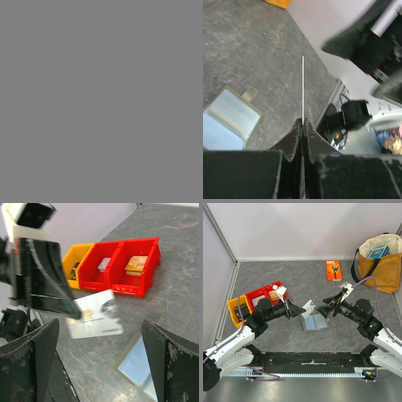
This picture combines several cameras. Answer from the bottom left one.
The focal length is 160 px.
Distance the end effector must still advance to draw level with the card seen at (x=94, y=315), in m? 0.038 m
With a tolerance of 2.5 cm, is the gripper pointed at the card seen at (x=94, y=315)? No
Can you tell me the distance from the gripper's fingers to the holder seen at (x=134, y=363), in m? 0.242 m
